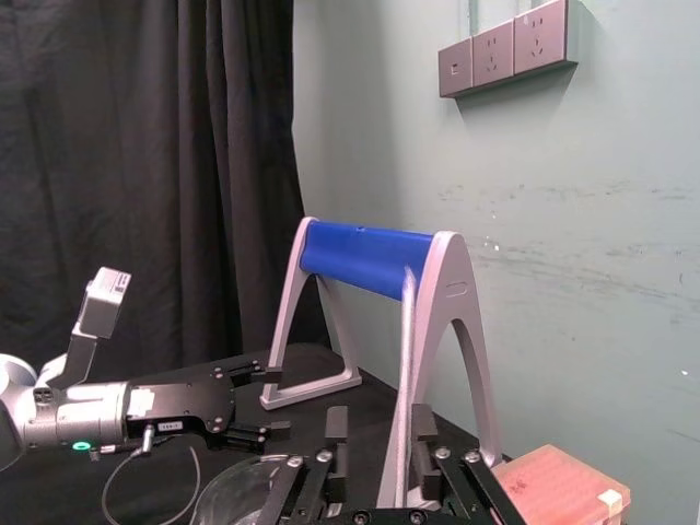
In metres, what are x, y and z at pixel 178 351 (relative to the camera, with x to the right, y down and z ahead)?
(-0.470, 0.220, 1.150)

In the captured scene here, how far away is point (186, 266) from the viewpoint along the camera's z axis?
1088mm

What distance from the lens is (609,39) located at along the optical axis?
59.2cm

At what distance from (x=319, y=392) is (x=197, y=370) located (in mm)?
249

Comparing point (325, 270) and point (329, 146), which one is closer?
point (325, 270)

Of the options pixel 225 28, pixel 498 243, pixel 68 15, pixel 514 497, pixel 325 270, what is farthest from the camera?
pixel 68 15

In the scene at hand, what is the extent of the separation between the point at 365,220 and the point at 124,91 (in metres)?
0.71

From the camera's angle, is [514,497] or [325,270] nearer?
[514,497]

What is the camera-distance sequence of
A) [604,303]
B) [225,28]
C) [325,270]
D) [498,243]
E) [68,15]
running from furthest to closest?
[68,15], [225,28], [498,243], [604,303], [325,270]

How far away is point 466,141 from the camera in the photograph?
2.729 feet

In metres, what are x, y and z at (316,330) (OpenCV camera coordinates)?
(-0.105, 0.172, 1.206)

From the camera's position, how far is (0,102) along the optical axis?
1.06 m

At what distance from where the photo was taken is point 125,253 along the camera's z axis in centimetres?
116.0

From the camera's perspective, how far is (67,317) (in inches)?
45.75

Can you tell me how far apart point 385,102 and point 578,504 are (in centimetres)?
90.2

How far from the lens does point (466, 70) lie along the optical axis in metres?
0.76

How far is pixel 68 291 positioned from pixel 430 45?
1098 mm

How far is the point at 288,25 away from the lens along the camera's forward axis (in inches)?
42.66

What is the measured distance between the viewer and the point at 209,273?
1.10 metres

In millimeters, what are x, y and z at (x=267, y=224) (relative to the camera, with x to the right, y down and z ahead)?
(-206, -106, 1022)

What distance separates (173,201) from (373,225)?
524 millimetres

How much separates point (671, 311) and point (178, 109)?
3.555 feet

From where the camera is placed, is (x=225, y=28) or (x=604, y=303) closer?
(x=604, y=303)
